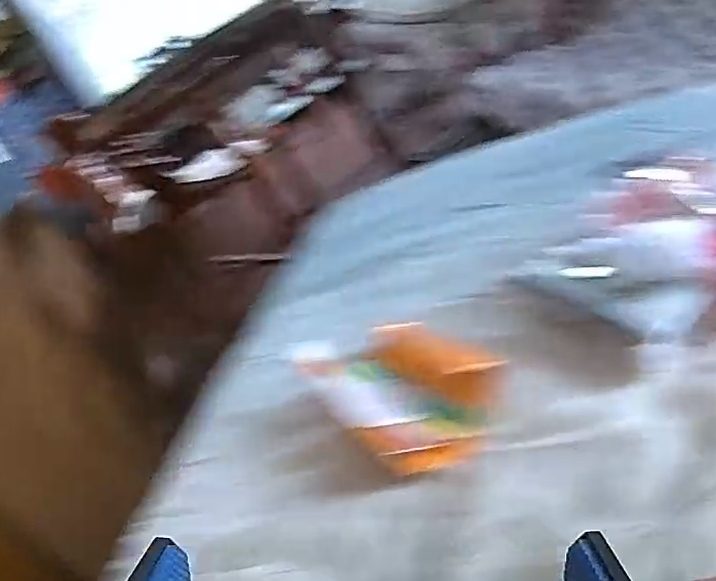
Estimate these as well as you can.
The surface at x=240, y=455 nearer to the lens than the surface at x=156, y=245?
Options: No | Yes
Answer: Yes
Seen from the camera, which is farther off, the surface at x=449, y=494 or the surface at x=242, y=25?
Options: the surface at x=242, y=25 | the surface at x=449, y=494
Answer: the surface at x=242, y=25
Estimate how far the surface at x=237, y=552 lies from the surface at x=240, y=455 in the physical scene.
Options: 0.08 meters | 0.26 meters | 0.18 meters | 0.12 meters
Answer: 0.08 meters
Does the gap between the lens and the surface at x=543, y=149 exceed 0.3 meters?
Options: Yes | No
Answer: Yes
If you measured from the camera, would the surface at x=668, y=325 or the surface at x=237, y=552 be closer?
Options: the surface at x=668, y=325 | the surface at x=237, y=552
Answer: the surface at x=668, y=325
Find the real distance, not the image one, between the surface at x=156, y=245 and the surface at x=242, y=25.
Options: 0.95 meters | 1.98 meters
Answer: 0.95 meters
